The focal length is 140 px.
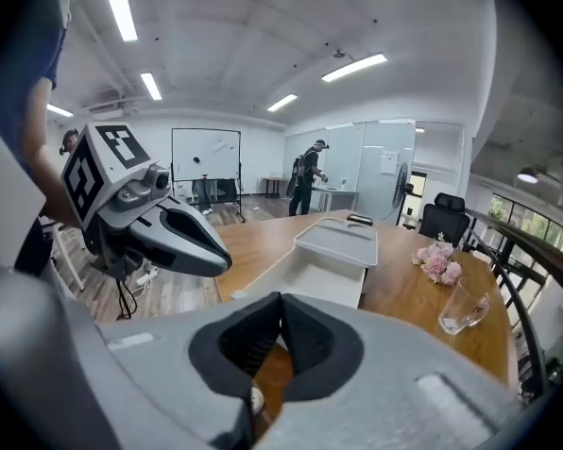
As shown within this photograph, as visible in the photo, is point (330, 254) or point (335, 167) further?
point (335, 167)

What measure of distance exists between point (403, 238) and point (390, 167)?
9.473ft

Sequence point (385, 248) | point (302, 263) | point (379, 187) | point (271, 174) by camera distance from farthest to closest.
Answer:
point (271, 174) > point (379, 187) > point (385, 248) > point (302, 263)

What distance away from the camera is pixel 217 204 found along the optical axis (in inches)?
158.26

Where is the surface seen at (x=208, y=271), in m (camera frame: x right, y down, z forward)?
(-0.067, 0.043, 0.119)

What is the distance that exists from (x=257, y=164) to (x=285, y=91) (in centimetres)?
264.9

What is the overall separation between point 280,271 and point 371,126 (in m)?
3.967

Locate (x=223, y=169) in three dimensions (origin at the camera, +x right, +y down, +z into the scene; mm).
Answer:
(-1088, -1046, 2458)

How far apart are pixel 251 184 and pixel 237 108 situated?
2844mm

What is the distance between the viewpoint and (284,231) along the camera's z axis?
620 millimetres

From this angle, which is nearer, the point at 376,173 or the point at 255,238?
the point at 255,238

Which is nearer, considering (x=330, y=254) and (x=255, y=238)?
(x=330, y=254)

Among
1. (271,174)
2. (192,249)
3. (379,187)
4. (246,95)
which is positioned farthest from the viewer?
(271,174)

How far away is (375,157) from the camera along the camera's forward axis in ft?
9.030

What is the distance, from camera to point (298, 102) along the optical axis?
148.40 inches

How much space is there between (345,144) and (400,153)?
143.3cm

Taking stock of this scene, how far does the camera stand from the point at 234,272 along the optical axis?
0.353 meters

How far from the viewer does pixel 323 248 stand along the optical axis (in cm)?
31.8

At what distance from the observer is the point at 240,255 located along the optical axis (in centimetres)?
42.6

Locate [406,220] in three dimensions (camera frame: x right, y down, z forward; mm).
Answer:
(3419, -114, 3193)

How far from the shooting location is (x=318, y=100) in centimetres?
343.6

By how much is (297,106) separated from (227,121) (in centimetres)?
246.4

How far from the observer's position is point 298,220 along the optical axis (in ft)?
2.543
